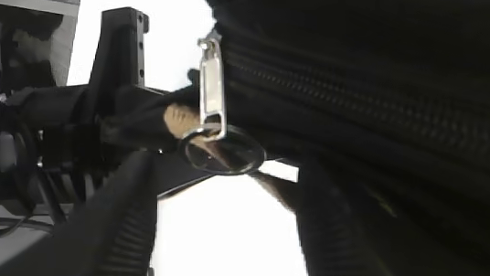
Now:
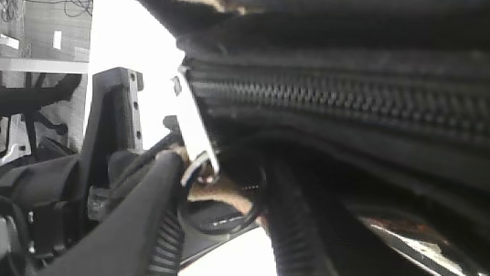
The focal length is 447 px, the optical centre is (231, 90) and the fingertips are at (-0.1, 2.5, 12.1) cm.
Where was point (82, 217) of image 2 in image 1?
[92, 139]
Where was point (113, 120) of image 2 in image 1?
[120, 56]
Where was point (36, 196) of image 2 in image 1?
[44, 117]
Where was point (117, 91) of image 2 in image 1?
[125, 30]
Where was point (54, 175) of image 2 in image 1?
[62, 99]
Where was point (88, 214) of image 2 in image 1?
[100, 136]
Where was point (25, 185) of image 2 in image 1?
[32, 107]
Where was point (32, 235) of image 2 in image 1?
[40, 151]
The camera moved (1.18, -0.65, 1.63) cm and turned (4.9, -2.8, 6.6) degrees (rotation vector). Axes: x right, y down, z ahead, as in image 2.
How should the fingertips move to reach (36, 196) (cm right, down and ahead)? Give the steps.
In image 1: (44, 117)
Lens distortion: small
Without the rotation = (44, 117) rotated by (-4.9, 2.8, -6.6) degrees = (74, 175)
Shift in x = 74 - 36 = 38 px
Pixels from centre = 74 - 231 = -157 px
Depth = (focal length * move right - pixels from centre * move ahead) / shift = (447 * 1.18 - (-157) * 1.63) / 38 = (527.46 - (-255.91)) / 38 = 783.37 / 38 = 20.6 cm
Right of the camera = (x - centre x) * depth / focal length = (36 - 231) * 20.6 / 447 = -9.0 cm
Down from the camera = (y - centre y) * depth / focal length = (196 - 90) * 20.6 / 447 = 4.9 cm
Offset = (right, down, depth) - fingertips = (-9.0, 4.9, 20.6) - (-0.1, 2.5, 12.1) = (-8.9, 2.4, 8.5) cm
Between the fingers? no
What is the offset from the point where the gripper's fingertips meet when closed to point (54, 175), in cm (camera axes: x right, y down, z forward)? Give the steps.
In image 1: (62, 99)
Lens distortion: small
Without the rotation = (62, 99) rotated by (-4.9, 2.8, -6.6) degrees = (90, 155)
Shift in x = 90 - 54 = 36 px
Pixels from centre = 90 - 231 = -141 px
Depth = (focal length * move right - pixels from centre * move ahead) / shift = (447 * 1.18 - (-141) * 1.63) / 36 = (527.46 - (-229.83)) / 36 = 757.29 / 36 = 21.0 cm
Right of the camera = (x - centre x) * depth / focal length = (54 - 231) * 21.0 / 447 = -8.3 cm
Down from the camera = (y - centre y) * depth / focal length = (175 - 90) * 21.0 / 447 = 4.0 cm
Offset = (right, down, depth) - fingertips = (-8.3, 4.0, 21.0) - (-0.1, 2.5, 12.1) = (-8.2, 1.5, 8.9) cm
Between the fingers? no
